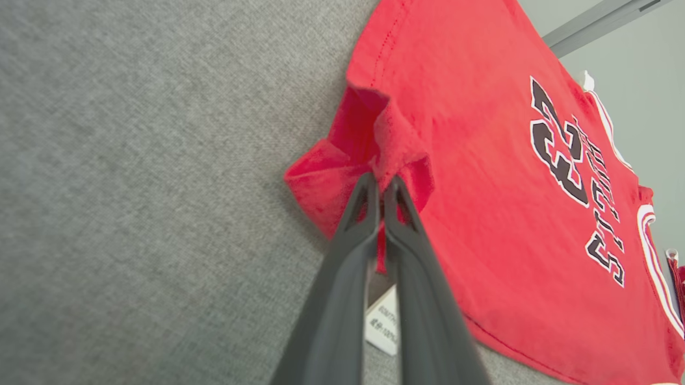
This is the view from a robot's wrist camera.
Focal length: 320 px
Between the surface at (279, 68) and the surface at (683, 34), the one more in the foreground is the surface at (279, 68).
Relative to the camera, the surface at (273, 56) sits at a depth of 111 millimeters.
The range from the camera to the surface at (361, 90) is 122 millimeters.
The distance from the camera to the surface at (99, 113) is 84 millimeters.
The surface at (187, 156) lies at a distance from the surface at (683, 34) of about 830 millimeters.
